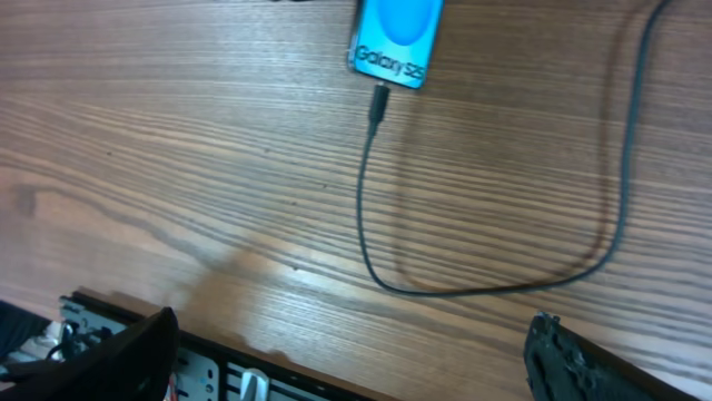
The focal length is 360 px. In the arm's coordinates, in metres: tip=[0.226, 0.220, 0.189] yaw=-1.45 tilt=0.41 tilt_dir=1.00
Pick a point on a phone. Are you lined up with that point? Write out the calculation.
Phone: pixel (396, 22)
Where the gripper would land: (435, 203)
Gap right in the image ≈ -0.029 m
Gap up in the image ≈ 0.128 m
Image right, in the arm's axes = (cos(yaw), sin(yaw)) = (cos(-1.45), sin(-1.45)) = (0.121, -0.993)
Image up, in the arm's axes = (-sin(yaw), cos(yaw)) = (0.993, 0.121)
Move = gap right · image right + gap up · image up = -0.029 · (0.121, -0.993) + 0.128 · (0.993, 0.121) = (0.124, 0.044) m
Goal = tip + move = (0.226, 0.220) + (0.124, 0.044) = (0.350, 0.264) m
Distance to move = √(0.124² + 0.044²) = 0.132 m
Lined up (within 0.02 m)? 0.132 ≥ 0.02, so no
